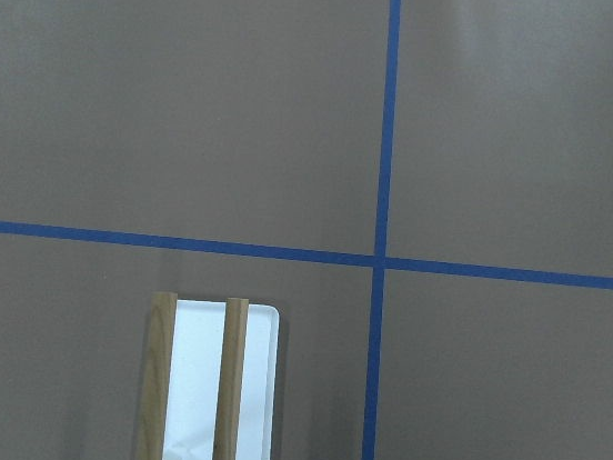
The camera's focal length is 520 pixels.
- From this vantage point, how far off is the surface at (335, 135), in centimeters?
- 47 cm
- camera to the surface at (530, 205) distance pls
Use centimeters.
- 47 cm
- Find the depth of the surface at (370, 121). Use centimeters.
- 47 cm
